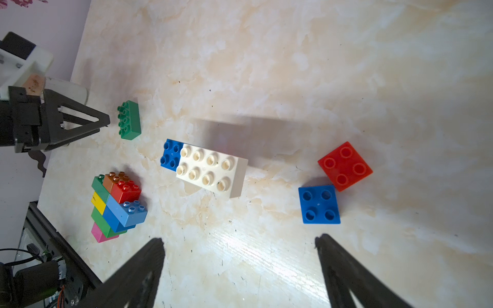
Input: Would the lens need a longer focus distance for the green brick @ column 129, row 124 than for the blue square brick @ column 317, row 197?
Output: yes
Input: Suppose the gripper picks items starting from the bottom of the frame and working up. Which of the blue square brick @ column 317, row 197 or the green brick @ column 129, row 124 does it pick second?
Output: the green brick
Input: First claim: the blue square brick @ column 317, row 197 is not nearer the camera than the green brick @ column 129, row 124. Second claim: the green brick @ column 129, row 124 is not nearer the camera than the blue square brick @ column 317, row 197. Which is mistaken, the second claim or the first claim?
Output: the first claim
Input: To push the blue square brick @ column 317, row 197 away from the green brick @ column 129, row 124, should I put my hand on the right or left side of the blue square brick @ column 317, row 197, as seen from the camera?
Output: left
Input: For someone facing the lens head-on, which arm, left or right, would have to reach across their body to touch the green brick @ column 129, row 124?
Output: left
